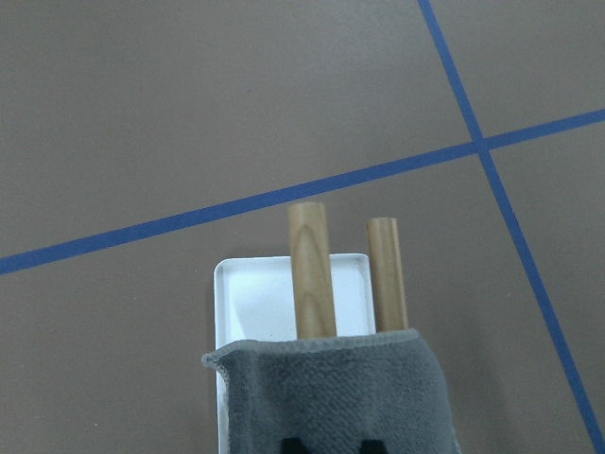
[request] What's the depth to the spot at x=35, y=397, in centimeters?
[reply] The range from the camera to the spot at x=35, y=397 is 24.9 cm.
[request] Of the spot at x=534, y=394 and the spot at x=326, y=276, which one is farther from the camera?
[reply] As for the spot at x=326, y=276 and the spot at x=534, y=394, the farther away is the spot at x=534, y=394.
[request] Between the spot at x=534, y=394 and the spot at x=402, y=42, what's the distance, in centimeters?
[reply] The vector from the spot at x=534, y=394 to the spot at x=402, y=42 has a length of 27.8 cm.
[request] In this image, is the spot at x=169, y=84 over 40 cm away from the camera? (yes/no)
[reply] No.
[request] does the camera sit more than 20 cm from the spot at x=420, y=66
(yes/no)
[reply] Yes.
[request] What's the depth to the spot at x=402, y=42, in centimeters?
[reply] The estimated depth of the spot at x=402, y=42 from the camera is 34.6 cm.
